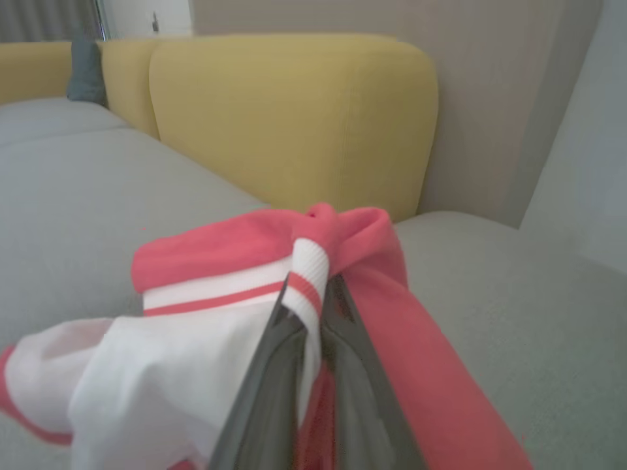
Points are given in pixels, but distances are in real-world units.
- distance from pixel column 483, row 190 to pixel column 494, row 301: 0.394 m
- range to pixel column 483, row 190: 0.719 m
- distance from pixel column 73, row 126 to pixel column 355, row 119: 1.321 m
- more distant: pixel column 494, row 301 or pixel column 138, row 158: pixel column 138, row 158
